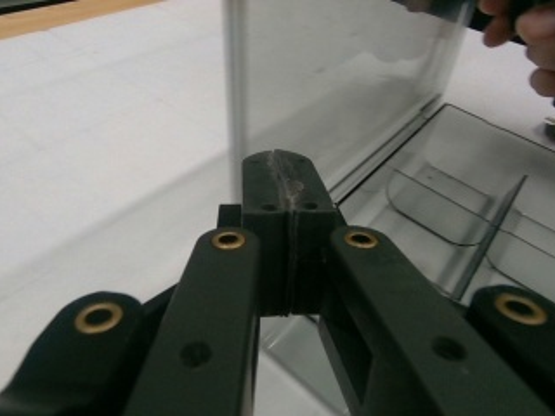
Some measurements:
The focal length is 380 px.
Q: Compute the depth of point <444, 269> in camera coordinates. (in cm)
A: 20.4 cm
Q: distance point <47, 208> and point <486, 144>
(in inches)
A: 12.0 in
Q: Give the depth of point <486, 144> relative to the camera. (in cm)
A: 29.9 cm
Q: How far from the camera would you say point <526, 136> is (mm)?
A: 320 mm
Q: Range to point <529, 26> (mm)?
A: 207 mm
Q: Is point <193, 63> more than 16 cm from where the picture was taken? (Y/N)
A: Y
